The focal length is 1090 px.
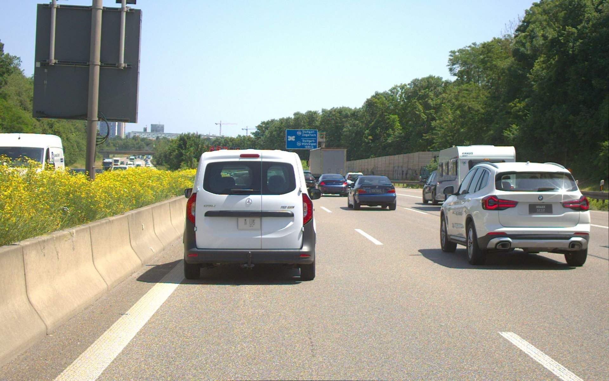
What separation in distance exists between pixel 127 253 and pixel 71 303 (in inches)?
176

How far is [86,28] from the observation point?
19064 mm

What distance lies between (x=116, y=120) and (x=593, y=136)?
6488 cm

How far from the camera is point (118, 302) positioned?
488 inches

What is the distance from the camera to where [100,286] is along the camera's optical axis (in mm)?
12486

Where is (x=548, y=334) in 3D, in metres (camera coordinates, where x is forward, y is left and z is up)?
(10.25, -2.32, -1.38)

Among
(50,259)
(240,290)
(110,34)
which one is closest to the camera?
(50,259)

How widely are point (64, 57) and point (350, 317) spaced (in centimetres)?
969

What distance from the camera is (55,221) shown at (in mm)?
11317

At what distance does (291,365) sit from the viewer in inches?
333

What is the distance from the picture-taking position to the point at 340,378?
8046 millimetres

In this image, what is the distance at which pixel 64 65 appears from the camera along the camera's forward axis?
19.0 metres

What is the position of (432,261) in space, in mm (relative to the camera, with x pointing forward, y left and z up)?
(18482, -2205, -1257)

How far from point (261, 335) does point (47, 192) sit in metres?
3.44

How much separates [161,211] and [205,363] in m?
11.9

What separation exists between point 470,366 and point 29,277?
3937 millimetres

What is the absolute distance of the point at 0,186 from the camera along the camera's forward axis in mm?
10913

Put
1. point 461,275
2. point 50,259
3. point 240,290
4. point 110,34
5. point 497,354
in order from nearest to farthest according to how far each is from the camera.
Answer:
point 497,354 < point 50,259 < point 240,290 < point 461,275 < point 110,34

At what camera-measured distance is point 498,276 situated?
15.9m

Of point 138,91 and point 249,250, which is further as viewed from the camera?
point 138,91

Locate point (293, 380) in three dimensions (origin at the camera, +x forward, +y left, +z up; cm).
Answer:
(791, 7, -140)

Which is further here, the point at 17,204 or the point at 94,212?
the point at 94,212

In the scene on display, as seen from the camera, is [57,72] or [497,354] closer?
[497,354]
